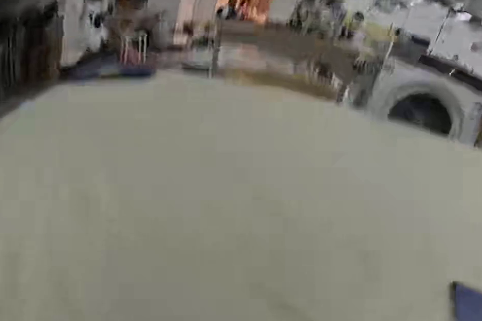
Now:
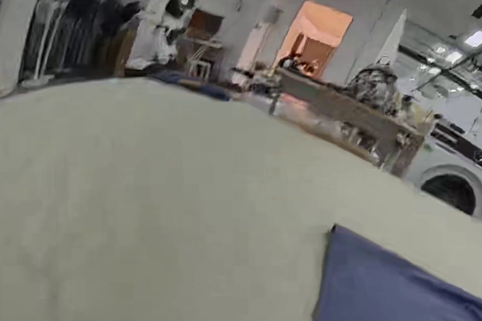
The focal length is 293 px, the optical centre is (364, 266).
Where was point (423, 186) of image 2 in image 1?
[391, 113]
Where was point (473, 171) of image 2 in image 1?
[443, 85]
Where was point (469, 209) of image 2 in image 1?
[445, 127]
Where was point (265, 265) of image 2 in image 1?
[190, 305]
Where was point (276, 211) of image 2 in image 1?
[200, 216]
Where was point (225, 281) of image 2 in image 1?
out of view
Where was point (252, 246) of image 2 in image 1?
[173, 282]
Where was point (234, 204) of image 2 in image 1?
[149, 226]
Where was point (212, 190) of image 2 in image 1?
[124, 216]
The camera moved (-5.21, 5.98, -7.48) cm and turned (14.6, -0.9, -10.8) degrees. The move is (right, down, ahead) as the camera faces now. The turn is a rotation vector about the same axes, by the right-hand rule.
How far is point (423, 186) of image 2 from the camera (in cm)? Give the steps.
Match in image 1: (391, 113)
Lens distortion: too large to triangulate
Estimated depth ~ 157.1 cm
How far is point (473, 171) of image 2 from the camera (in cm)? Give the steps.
Match in image 1: (443, 85)
Lens distortion: too large to triangulate
Estimated depth ~ 146.9 cm
